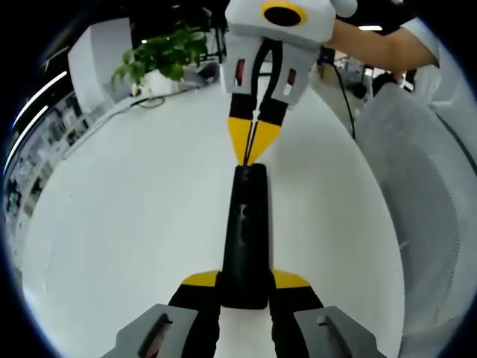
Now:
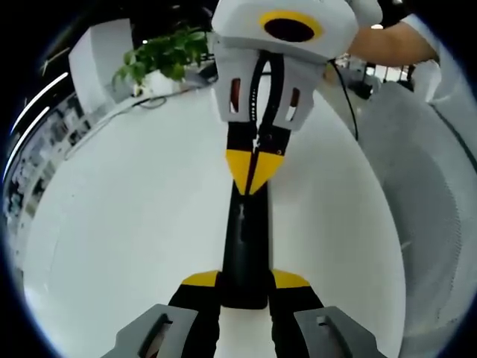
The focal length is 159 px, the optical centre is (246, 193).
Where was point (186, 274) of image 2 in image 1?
[186, 274]
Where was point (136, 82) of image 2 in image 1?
[135, 81]
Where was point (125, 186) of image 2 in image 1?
[124, 186]
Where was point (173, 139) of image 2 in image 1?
[172, 139]
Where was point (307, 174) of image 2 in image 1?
[306, 174]
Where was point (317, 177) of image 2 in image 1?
[317, 177]
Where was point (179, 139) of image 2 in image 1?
[178, 138]
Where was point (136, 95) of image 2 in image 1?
[134, 95]
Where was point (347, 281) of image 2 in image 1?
[347, 281]
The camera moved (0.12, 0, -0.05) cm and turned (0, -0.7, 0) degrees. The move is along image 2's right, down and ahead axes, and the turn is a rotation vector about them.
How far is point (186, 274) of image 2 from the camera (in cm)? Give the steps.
Same point in image 1: (186, 274)
Lens distortion: too large to triangulate
Depth ≈ 12.2 cm
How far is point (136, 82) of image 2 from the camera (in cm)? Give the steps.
Same point in image 1: (135, 81)
Lens distortion: too large to triangulate
Depth ≈ 40.9 cm
